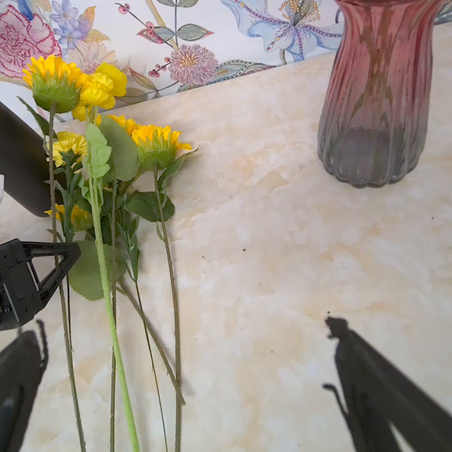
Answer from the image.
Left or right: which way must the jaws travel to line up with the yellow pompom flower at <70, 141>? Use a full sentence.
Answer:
With respect to the fingers, the yellow pompom flower at <70, 141> is located on the left.
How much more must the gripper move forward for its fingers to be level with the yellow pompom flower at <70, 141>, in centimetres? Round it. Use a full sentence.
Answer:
The along-axis distance from the fingertips to the yellow pompom flower at <70, 141> works out to 34 cm.
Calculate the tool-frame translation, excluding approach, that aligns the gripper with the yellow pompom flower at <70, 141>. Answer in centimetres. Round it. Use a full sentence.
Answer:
The alignment correction needed for the yellow pompom flower at <70, 141> in the end effector's frame is 17 cm to the left and 5 cm down.
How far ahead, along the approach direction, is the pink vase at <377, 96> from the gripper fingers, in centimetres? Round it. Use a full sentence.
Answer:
The approach-axis offset between the TCP and the pink vase at <377, 96> is 20 cm.
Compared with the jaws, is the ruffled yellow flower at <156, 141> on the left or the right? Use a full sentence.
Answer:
Compared with the jaws, the ruffled yellow flower at <156, 141> is off to the left.
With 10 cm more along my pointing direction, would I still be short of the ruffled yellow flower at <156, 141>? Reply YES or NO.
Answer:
YES
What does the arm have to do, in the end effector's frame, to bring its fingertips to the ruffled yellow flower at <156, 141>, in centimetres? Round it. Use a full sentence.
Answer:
In the tool frame, the offset from the fingertips to the ruffled yellow flower at <156, 141> is 5 cm to the left, 5 cm down and 34 cm forward.
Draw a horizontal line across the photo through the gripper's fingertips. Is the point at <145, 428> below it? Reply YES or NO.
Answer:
YES.
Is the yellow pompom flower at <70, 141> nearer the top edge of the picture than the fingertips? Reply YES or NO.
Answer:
YES.
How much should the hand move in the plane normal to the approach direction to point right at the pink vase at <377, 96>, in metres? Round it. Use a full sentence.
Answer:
The sideways and vertical offset from the gripper's axis to the pink vase at <377, 96> is 0.16 m to the right and 0.03 m up.
